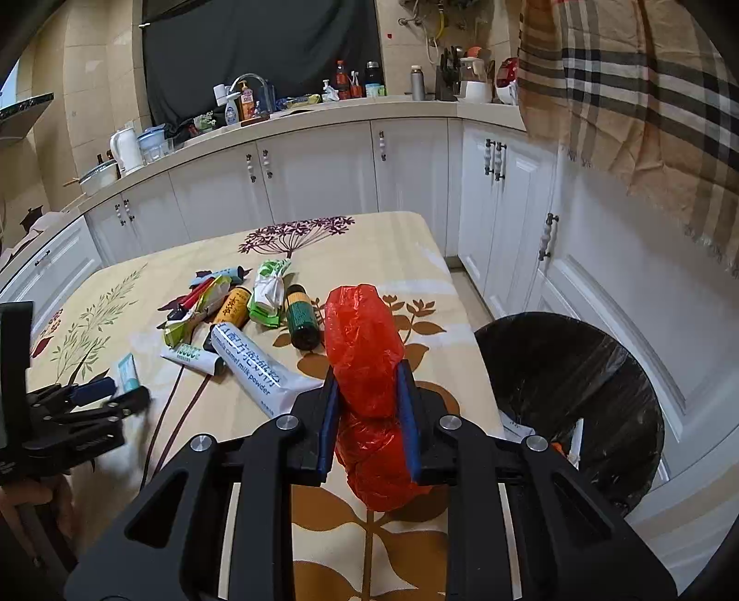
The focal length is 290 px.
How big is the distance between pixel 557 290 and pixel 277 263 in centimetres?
59.1

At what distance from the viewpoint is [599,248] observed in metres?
0.392

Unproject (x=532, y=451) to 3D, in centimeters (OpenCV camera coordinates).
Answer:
(4.5, 4.3, 6.2)

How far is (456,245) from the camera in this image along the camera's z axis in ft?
4.109

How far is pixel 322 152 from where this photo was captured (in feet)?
3.135

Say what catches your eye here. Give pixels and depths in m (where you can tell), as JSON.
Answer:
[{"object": "crumpled red plastic bag", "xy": [360, 333], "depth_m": 0.106}, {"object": "black liner", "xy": [568, 370], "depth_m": 0.310}, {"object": "plaid cloth", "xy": [647, 93]}]

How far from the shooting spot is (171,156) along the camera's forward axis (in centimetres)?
85.1

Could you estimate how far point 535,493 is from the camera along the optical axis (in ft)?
0.160

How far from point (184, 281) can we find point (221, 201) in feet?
2.876

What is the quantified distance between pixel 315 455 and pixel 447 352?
149 millimetres

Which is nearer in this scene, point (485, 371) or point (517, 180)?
point (485, 371)

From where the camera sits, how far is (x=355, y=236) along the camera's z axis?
1.172ft

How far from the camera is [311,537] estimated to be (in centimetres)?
10.8

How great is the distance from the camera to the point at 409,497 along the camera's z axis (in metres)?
0.102

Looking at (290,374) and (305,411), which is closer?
(305,411)

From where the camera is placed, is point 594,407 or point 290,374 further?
point 594,407

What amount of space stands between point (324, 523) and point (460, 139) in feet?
3.815

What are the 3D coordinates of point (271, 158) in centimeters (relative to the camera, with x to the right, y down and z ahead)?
(-37.8, -53.0, 94.7)
